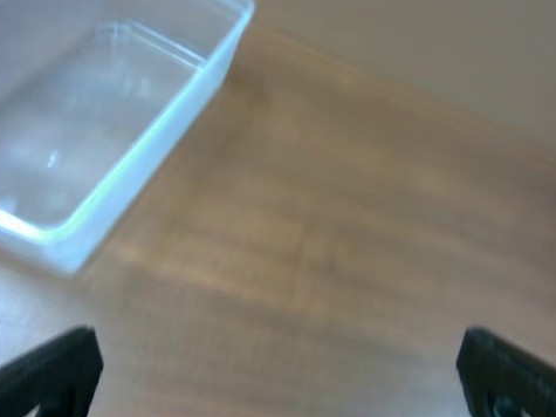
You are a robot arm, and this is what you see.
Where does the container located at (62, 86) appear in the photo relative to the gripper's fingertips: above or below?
above

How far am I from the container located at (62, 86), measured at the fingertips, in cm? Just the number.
41.2

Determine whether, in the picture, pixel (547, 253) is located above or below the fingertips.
above

